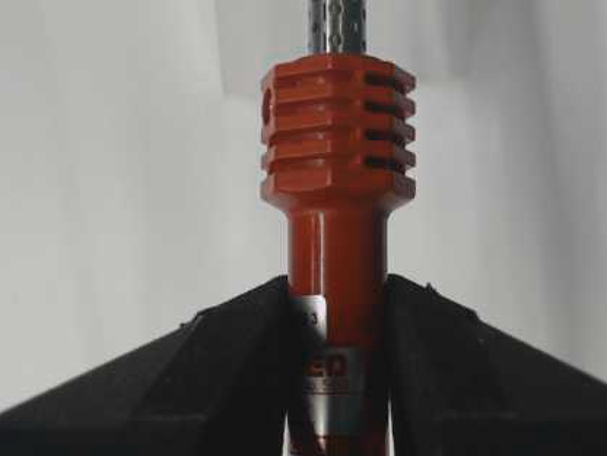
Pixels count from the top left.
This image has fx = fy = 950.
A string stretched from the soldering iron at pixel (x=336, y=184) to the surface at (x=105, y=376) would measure 5.5 centimeters.
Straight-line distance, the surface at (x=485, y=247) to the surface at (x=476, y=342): 12.8 centimeters.
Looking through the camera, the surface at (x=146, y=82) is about 22.9 centimeters away.
